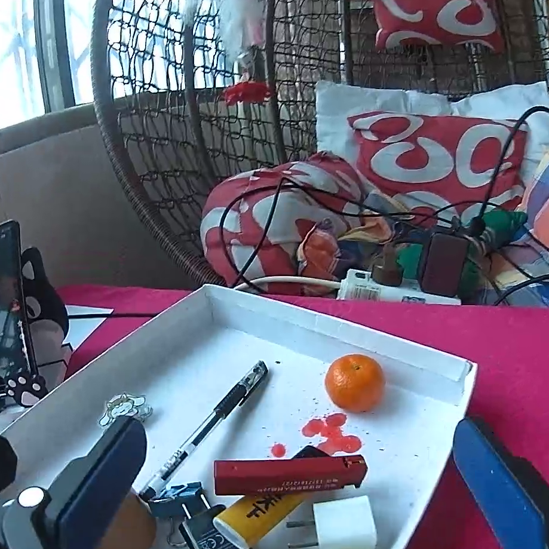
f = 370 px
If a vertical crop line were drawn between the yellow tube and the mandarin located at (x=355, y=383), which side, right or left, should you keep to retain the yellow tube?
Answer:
left
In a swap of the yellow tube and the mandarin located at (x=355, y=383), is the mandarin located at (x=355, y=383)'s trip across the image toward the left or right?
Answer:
left
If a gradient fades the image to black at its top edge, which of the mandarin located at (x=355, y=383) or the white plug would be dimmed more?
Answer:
the mandarin
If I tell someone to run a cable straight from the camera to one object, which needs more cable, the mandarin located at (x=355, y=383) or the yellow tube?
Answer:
the mandarin
